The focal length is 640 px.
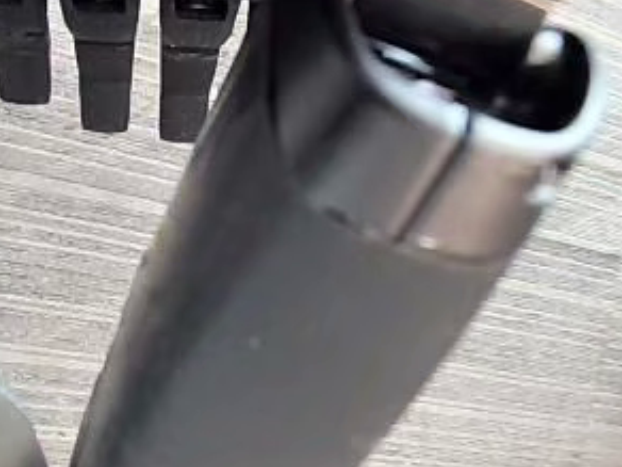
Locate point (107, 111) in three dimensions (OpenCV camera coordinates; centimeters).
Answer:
(-5.3, -3.1, 16.0)

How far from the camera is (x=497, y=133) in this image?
55 millimetres

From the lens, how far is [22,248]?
1.782 feet

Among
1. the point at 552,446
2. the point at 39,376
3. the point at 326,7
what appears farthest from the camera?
the point at 552,446

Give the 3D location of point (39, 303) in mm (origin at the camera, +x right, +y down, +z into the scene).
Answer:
(-242, 64, 558)

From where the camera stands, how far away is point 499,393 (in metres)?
0.816

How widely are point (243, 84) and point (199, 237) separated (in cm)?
1.6

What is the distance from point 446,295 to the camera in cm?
6.5

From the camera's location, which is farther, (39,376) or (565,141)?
(39,376)

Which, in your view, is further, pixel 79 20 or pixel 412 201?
pixel 79 20

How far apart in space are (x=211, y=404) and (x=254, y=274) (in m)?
0.018

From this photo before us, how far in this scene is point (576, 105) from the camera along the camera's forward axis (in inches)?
2.31

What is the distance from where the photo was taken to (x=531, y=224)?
65 millimetres

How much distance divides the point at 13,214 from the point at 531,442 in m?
0.652

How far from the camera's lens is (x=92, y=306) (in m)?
0.581

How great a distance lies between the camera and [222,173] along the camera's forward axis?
6.3 cm

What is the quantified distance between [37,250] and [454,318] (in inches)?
21.45

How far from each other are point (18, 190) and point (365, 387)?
533 millimetres

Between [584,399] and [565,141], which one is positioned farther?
[584,399]

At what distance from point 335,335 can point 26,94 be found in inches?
4.30

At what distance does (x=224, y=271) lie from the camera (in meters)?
0.065

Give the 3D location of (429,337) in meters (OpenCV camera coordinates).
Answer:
(0.011, 0.010, 0.069)

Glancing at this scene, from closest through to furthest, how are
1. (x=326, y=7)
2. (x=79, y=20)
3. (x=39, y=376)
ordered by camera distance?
(x=326, y=7) → (x=79, y=20) → (x=39, y=376)
